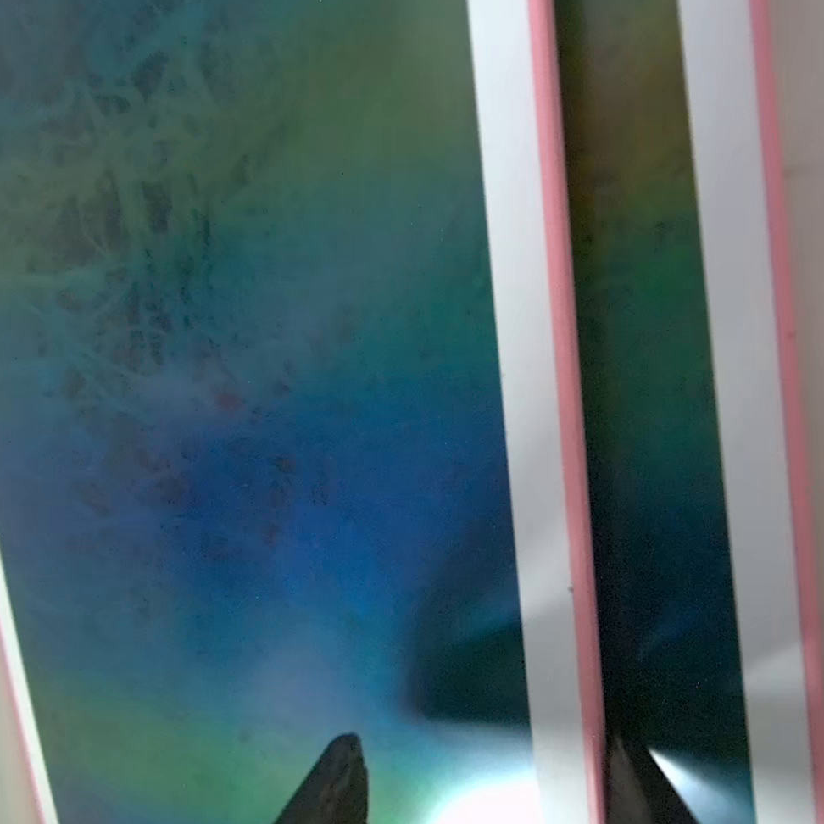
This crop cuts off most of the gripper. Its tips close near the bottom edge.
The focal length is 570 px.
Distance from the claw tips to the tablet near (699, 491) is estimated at 57 mm.
